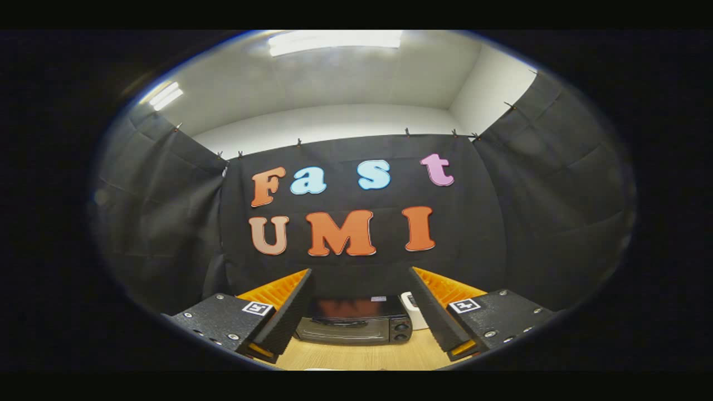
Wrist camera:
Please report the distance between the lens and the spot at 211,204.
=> about 36.0 inches
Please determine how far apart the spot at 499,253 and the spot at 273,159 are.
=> about 61.0 inches
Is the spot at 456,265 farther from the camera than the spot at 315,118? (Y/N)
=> N
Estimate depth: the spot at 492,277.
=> about 30.6 inches
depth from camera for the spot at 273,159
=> about 41.7 inches
